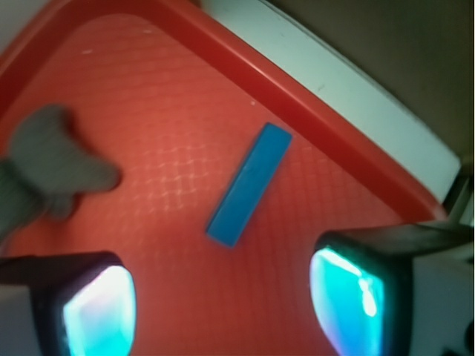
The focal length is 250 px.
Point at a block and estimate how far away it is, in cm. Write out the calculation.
Pixel: (249, 184)
Endpoints: (218, 241), (280, 128)
Size in pixels = √((280 − 218)² + (241 − 128)²) = 129 px
Physical size ≈ 7.4 cm
Distance from the camera = focal length × physical size / size in pixels = 250 × 7.4 / 129 = 14.3 cm
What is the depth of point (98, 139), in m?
0.139
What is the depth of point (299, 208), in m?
0.147
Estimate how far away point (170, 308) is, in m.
0.138
